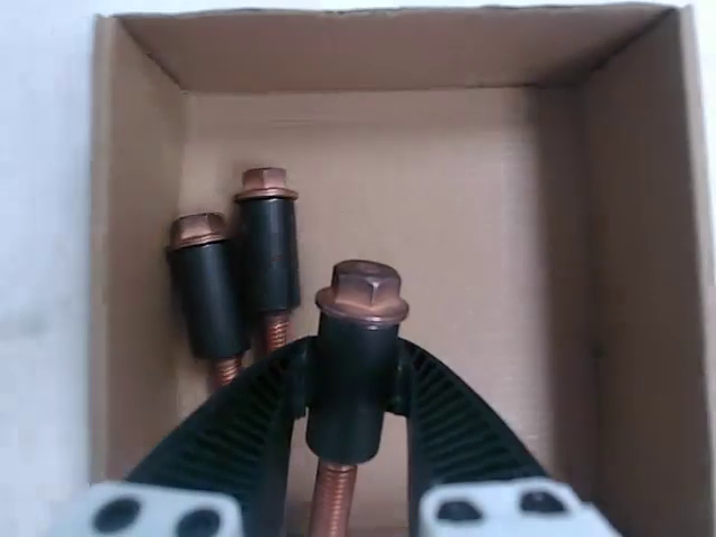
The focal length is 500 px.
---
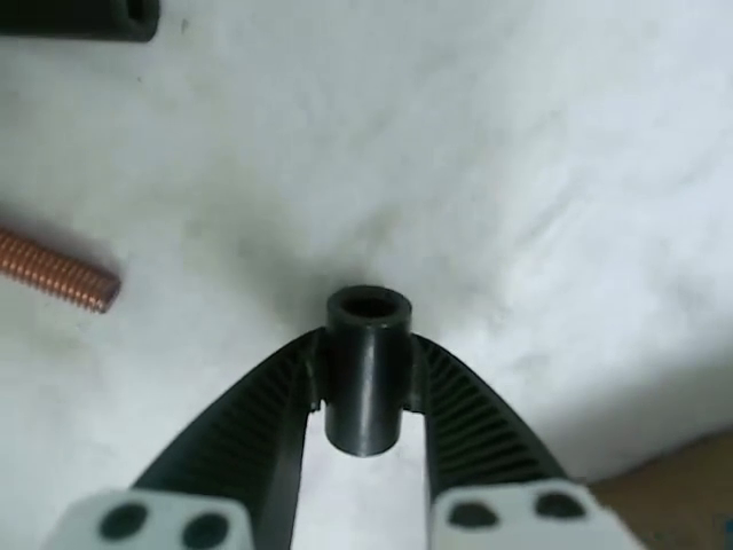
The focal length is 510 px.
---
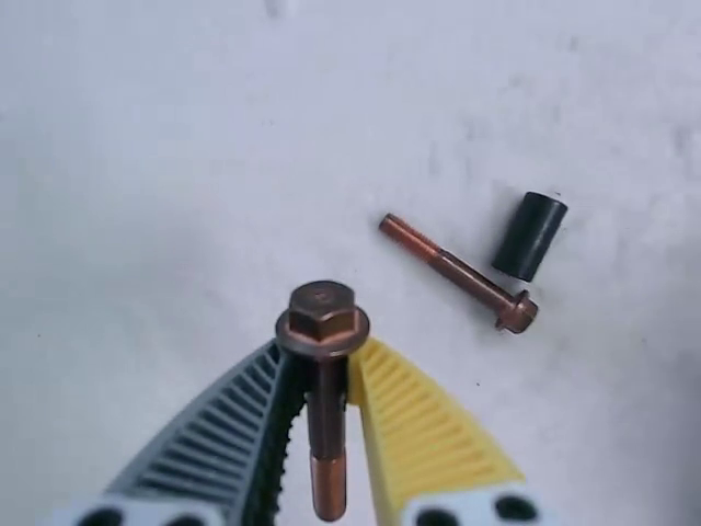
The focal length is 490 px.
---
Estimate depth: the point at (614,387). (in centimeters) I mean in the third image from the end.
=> Roughly 17.5 cm from the viewpoint.
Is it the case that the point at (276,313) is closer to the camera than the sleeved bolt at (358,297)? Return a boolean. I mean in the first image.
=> false
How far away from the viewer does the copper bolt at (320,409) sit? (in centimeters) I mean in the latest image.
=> Close to 11.6 cm.
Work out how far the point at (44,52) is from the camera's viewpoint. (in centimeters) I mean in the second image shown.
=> Looks like 9.9 cm.
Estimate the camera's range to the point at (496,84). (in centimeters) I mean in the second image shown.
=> Its depth is about 9.8 cm.
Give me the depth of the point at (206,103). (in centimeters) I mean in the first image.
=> Roughly 18.1 cm.
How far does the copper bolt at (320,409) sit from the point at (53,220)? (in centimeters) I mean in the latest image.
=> About 18.8 cm, straight-line.
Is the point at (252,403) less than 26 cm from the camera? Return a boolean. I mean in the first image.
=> true
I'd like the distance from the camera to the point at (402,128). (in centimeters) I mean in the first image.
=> I'd estimate 18.4 cm.
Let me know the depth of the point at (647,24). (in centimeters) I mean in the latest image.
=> The point at (647,24) sits about 19.9 cm away.
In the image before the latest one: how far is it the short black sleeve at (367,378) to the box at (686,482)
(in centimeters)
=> Roughly 8.2 cm in a straight line.
